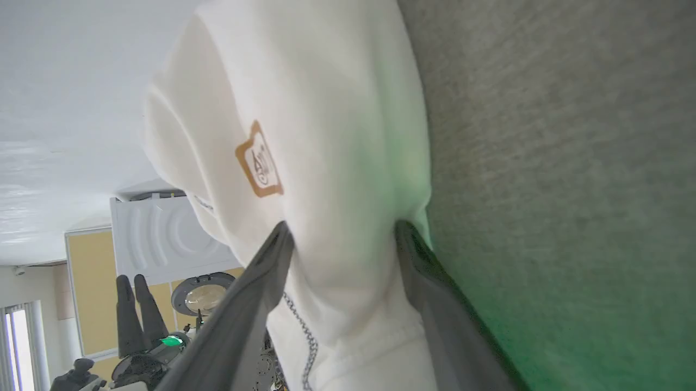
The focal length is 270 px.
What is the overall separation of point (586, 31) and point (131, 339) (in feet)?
1.26

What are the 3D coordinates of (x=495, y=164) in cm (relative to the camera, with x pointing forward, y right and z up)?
(7.3, 4.1, 0.8)

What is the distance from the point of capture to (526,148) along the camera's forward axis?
2.61 inches

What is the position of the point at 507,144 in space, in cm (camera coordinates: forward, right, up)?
(7.0, 4.2, 1.3)

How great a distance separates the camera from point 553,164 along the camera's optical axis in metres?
0.06

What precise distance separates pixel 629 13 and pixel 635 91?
0.01 m

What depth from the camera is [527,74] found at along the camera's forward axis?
0.06 meters

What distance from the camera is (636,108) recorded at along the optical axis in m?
0.05

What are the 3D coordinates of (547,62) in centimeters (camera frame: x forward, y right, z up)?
(5.7, 4.4, 2.9)

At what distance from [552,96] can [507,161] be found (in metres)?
0.02

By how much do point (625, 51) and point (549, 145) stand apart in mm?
22

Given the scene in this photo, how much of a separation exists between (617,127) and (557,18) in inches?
1.01

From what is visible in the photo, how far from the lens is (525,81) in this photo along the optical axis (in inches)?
2.45

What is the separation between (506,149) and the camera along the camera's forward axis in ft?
0.23

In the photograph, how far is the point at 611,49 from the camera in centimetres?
4.7

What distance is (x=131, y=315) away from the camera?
269 millimetres
